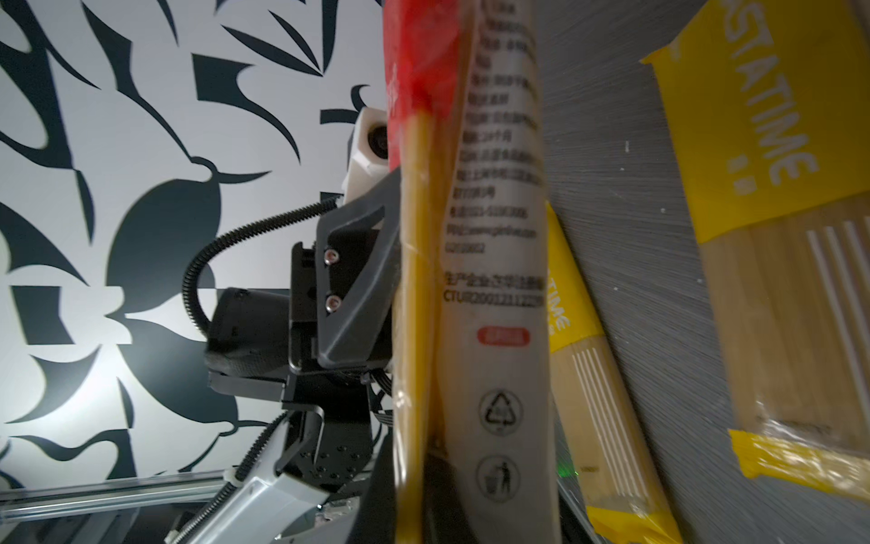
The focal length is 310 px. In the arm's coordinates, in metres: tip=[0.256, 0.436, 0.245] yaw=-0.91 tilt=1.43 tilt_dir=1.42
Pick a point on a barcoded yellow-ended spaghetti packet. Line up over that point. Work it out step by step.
Barcoded yellow-ended spaghetti packet: at (623, 497)
Spot straight below the gripper: (862, 430)
Gap right in the picture ~ -0.141 m
Gap up in the picture ~ -0.060 m
Picture right, in the arm's axes = (cos(yaw), sin(yaw)) = (cos(-0.91), sin(-0.91)) = (0.614, -0.790)
Picture up, in the arm's axes = (-sin(yaw), cos(yaw)) = (0.790, 0.614)
Move = gap right * picture right + gap up * picture up = -0.141 * (0.614, -0.790) + (-0.060) * (0.790, 0.614) = (-0.134, 0.075) m
Goal = tip + move = (0.256, 0.436) + (-0.134, 0.075) = (0.122, 0.511) m
Length of the move = sqrt((-0.134)**2 + 0.075**2) = 0.154 m
Lined up already (within 0.02 m)? 0.154 >= 0.02, so no
